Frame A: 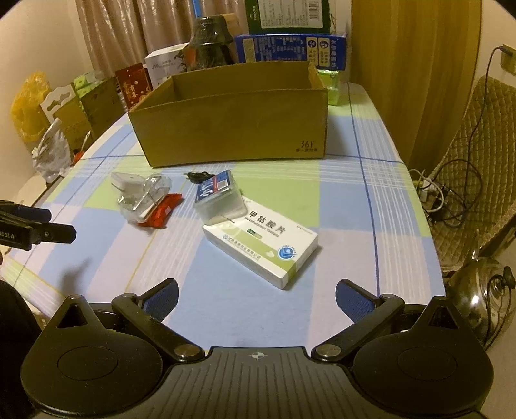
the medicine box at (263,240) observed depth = 0.265 meters.
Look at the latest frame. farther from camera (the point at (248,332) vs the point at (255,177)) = The point at (255,177).
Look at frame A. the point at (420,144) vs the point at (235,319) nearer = The point at (235,319).
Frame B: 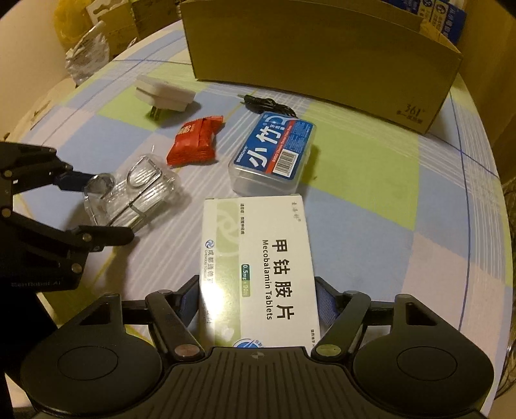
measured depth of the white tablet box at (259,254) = 0.125 meters.
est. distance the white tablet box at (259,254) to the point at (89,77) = 1.224 meters.
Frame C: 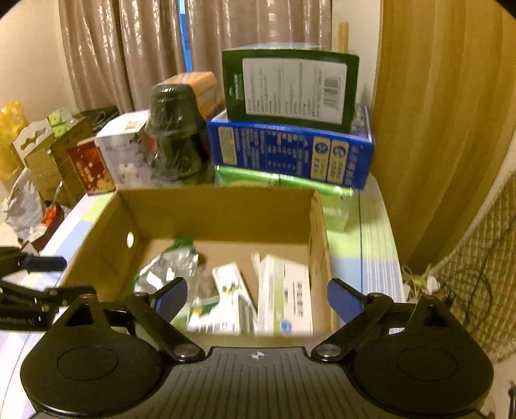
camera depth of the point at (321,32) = 0.816 meters.
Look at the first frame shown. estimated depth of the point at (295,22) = 0.410 meters.
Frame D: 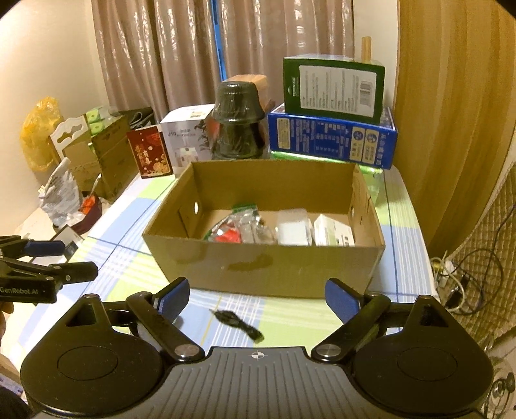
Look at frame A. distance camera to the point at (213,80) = 0.474 meters.
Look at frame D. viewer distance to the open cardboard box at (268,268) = 0.309 meters.
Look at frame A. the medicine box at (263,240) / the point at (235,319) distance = 0.090 meters.
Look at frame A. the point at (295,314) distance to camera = 0.226 meters.
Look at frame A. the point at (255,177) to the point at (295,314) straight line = 0.222 meters.
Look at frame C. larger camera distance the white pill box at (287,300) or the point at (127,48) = The point at (127,48).
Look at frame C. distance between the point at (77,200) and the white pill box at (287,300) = 1.170 meters.
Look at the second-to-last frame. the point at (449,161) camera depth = 0.480 meters.
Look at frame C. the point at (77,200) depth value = 0.972 meters.
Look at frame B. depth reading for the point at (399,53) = 0.166 meters.
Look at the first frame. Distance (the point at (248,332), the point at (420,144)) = 0.939 meters.
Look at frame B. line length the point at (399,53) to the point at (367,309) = 0.242 meters.
